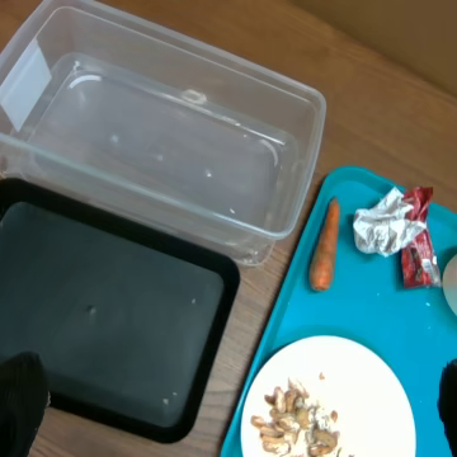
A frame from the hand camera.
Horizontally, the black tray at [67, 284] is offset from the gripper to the left.
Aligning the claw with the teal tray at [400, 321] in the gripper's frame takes 18.7 cm right and 24.5 cm down.
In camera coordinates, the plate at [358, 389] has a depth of 45.2 cm.
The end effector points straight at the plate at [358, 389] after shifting 12.4 cm right and 28.3 cm down.
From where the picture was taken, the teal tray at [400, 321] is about 49.7 cm away.
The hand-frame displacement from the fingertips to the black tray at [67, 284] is 18.4 cm left, 16.6 cm down and 28.6 cm forward.
